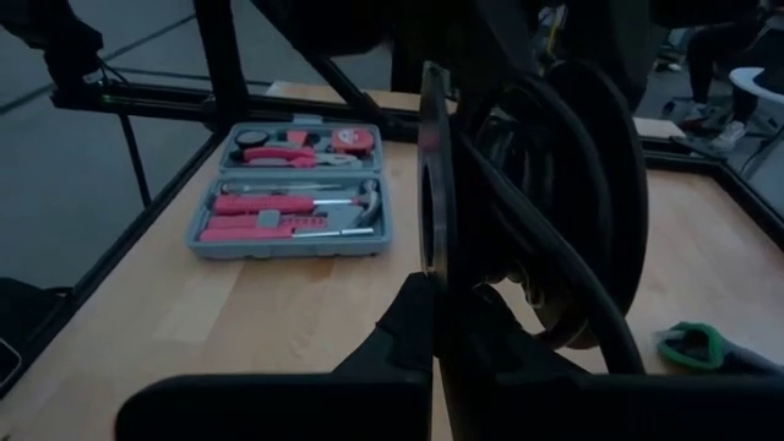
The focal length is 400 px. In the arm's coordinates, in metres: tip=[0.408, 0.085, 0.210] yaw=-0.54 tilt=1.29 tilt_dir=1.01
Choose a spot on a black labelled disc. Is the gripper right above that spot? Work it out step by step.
Black labelled disc: pixel (589, 92)
Spot straight below the gripper: (434, 290)
Gap right in the picture ≈ 0.037 m
Gap up in the picture ≈ 0.027 m
Picture right, in the arm's axes = (cos(yaw), sin(yaw)) = (cos(-0.54), sin(-0.54)) = (0.858, -0.514)
Picture up, in the arm's axes = (-sin(yaw), cos(yaw)) = (0.514, 0.858)
Move = gap right × picture right + gap up × picture up = 0.037 × (0.858, -0.514) + 0.027 × (0.514, 0.858) = (0.046, 0.004) m
Target = tip + move = (0.408, 0.085) + (0.046, 0.004) = (0.454, 0.089) m
Length of the move = √(0.046² + 0.004²) = 0.046 m
Lined up (within 0.02 m)? 0.046 ≥ 0.02, so no
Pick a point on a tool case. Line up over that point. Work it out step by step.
Tool case: pixel (295, 201)
Spot straight below the gripper: (434, 290)
Gap right in the picture ≈ -0.109 m
Gap up in the picture ≈ 0.293 m
Picture right, in the arm's axes = (cos(yaw), sin(yaw)) = (cos(-0.54), sin(-0.54)) = (0.858, -0.514)
Picture up, in the arm's axes = (-sin(yaw), cos(yaw)) = (0.514, 0.858)
Move = gap right × picture right + gap up × picture up = -0.109 × (0.858, -0.514) + 0.293 × (0.514, 0.858) = (0.057, 0.307) m
Target = tip + move = (0.408, 0.085) + (0.057, 0.307) = (0.465, 0.392) m
Length of the move = √(0.057² + 0.307²) = 0.312 m
Lined up before the move (within 0.02 m)? 0.312 ≥ 0.02, so no
